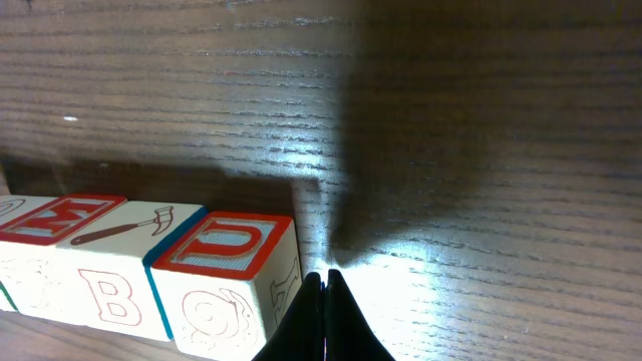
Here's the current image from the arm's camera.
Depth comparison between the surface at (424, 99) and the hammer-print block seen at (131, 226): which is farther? hammer-print block seen at (131, 226)
